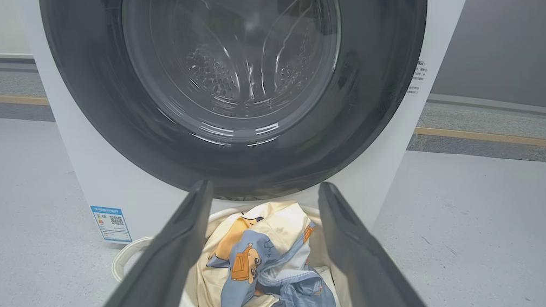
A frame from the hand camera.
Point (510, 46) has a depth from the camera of 49.0 inches.
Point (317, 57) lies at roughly 14.9 inches from the camera.
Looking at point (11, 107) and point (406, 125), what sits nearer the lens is point (406, 125).
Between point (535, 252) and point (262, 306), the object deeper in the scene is point (535, 252).
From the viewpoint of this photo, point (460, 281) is 25.3 inches away.
